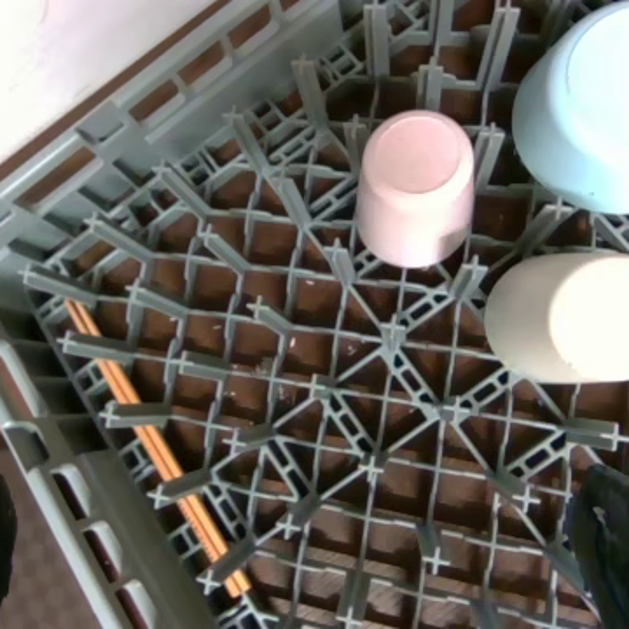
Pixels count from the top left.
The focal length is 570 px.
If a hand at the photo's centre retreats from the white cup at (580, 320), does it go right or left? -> left
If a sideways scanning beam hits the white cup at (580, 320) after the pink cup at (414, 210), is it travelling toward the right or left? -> right
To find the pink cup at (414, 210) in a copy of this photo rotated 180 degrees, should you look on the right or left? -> left
